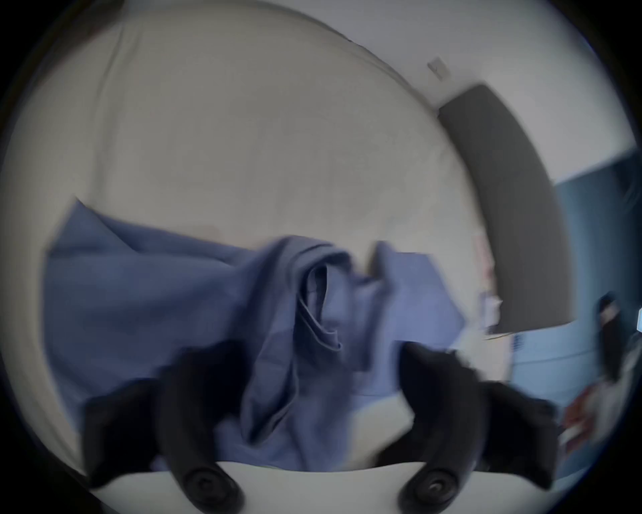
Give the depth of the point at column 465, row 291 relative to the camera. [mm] 372 mm.
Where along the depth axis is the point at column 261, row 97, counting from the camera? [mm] 159 mm.
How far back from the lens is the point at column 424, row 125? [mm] 485 mm.
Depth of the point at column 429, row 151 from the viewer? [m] 0.412 m.
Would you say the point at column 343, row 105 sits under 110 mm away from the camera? No.
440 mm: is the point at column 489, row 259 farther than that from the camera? Yes.
